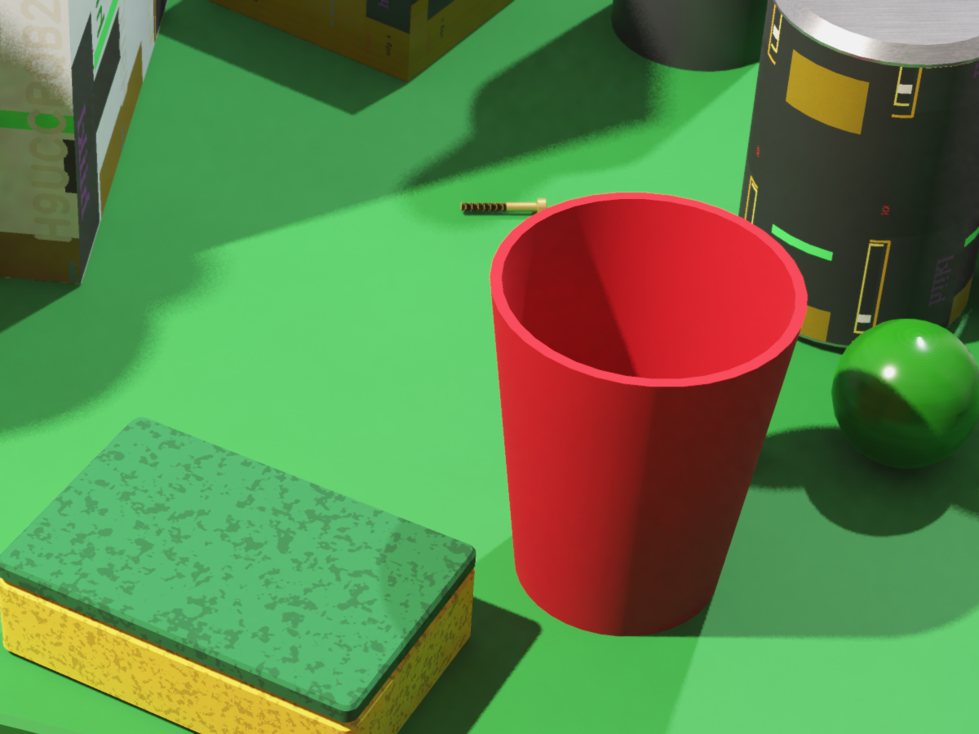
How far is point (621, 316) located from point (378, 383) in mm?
98

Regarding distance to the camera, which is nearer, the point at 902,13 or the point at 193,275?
the point at 902,13

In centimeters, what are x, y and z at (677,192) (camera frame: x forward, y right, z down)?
(90.7, 6.1, -5.7)

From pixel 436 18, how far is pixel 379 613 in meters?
0.303

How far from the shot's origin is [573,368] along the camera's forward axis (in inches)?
26.78

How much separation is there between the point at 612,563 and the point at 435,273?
6.65 inches

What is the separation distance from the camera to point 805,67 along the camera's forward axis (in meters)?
0.793

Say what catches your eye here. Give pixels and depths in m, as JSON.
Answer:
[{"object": "ball", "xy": [906, 393], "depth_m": 0.778}, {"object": "bolt", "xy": [506, 206], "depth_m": 0.889}]

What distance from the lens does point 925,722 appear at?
0.729 meters

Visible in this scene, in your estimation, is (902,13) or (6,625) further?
(902,13)

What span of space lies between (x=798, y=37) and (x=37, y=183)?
0.228 metres

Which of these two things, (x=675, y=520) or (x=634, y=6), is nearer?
(x=675, y=520)

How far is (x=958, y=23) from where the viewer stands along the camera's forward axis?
0.788 m

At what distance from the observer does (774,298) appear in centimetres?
72.4

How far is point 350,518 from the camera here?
729 millimetres

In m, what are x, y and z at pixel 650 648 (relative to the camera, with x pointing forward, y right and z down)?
(0.744, 0.043, 0.075)

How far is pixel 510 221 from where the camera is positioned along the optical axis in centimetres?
88.9

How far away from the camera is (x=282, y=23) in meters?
0.965
